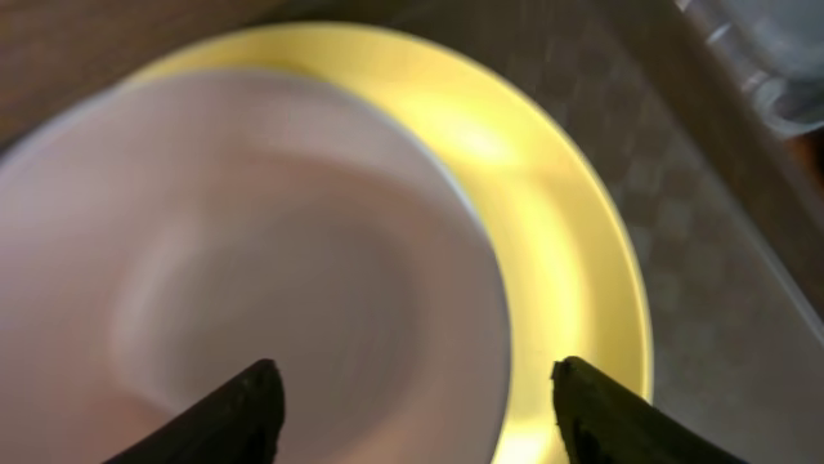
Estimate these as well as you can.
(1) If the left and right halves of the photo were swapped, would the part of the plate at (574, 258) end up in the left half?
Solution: yes
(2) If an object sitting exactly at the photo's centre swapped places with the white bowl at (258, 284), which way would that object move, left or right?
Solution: left
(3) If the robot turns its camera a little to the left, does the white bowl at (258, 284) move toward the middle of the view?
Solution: yes
